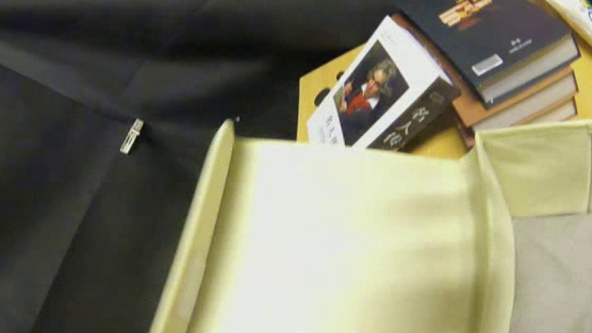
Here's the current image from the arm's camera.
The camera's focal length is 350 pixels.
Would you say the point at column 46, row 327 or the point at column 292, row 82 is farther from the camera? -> The point at column 292, row 82.
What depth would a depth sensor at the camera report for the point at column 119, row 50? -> Maybe 715 mm.
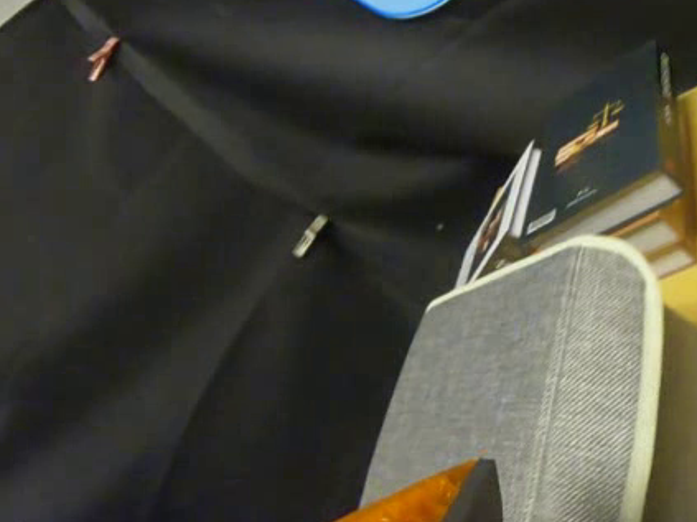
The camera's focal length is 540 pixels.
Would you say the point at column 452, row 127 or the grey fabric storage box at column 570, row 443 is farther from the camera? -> The point at column 452, row 127.
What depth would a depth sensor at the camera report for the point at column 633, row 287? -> Maybe 250 mm.
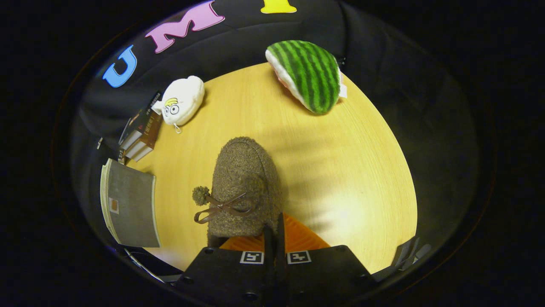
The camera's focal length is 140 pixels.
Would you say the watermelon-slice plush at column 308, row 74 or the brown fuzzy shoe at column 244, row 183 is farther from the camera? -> The watermelon-slice plush.
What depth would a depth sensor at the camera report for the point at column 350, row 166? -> Maybe 215 mm.
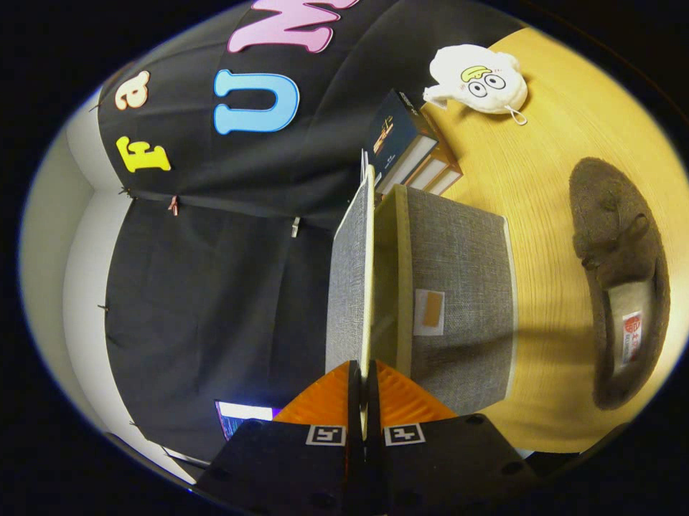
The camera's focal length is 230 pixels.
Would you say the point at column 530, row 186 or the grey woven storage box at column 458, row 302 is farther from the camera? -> The point at column 530, row 186.
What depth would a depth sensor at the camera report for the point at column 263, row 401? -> Maybe 877 mm.
